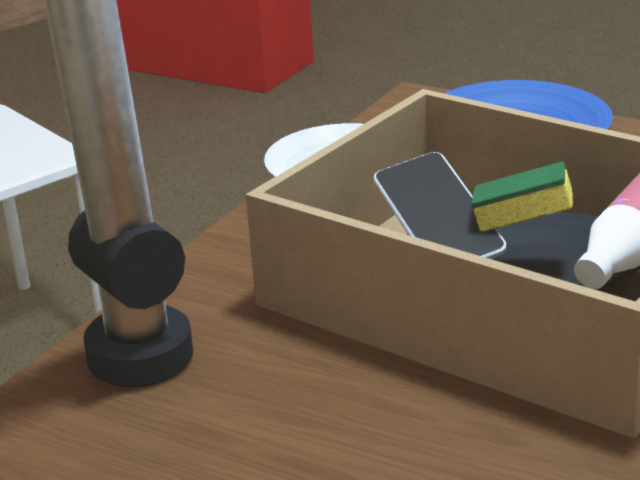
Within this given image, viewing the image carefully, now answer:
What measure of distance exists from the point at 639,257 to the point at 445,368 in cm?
19.5

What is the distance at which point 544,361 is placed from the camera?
112.9 centimetres

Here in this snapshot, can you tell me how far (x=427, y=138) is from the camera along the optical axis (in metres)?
1.485

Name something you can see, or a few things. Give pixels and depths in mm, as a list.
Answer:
- phone (436, 205): 1284 mm

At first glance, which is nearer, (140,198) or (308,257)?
(140,198)

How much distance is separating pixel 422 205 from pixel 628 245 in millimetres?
208

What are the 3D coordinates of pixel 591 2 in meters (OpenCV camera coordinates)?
(0.959, -0.839, 4.798)

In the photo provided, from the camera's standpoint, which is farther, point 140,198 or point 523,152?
point 523,152

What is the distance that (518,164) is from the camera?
1424mm

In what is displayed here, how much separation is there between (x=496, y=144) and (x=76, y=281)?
1.960 m

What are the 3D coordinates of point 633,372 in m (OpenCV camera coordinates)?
(0.248, 0.105, 1.077)

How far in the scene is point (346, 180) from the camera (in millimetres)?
1379

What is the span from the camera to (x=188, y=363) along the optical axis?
124.0 centimetres

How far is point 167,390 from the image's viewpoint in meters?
1.203

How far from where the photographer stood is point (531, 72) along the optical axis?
424.2 centimetres

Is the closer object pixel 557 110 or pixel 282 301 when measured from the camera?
pixel 282 301

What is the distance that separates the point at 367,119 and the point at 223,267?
1.310 ft

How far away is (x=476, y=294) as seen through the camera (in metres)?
1.145
